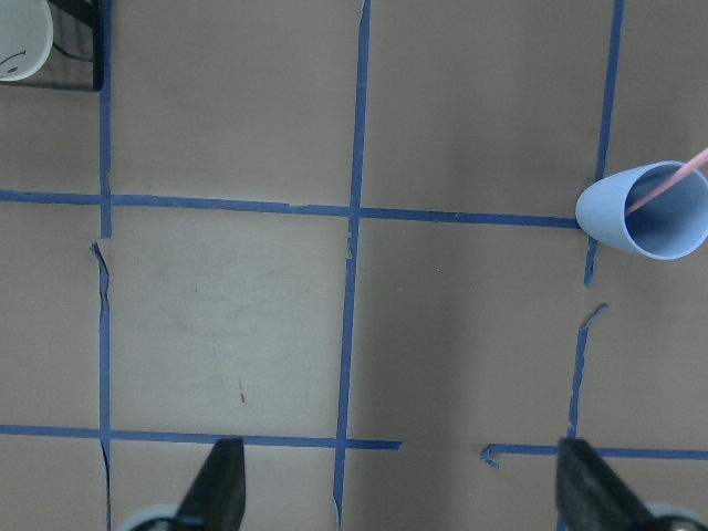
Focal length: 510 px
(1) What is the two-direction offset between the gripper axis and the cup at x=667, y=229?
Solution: right: 261 millimeters / up: 57 millimeters
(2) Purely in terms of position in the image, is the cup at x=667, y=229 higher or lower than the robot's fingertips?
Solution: higher
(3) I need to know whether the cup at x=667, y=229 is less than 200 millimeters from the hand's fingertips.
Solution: no
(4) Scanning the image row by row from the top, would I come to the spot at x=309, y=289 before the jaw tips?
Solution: yes
